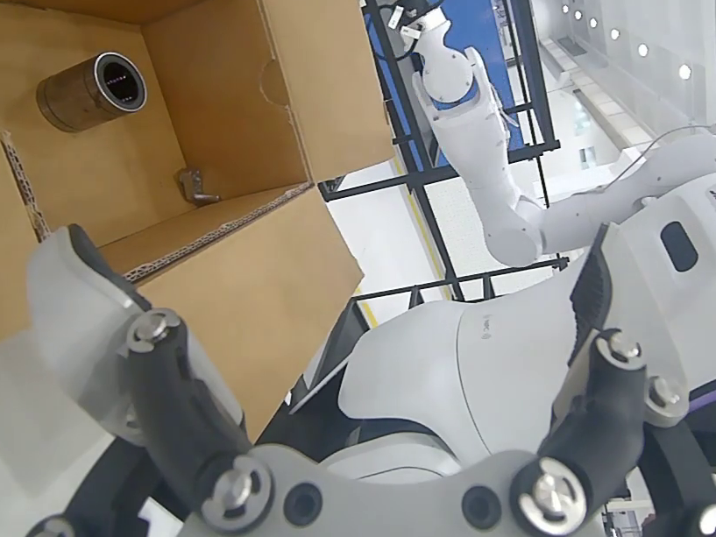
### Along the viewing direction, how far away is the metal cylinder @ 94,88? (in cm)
32.2

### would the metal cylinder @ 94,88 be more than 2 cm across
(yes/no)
yes

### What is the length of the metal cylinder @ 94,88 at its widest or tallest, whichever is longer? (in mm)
86

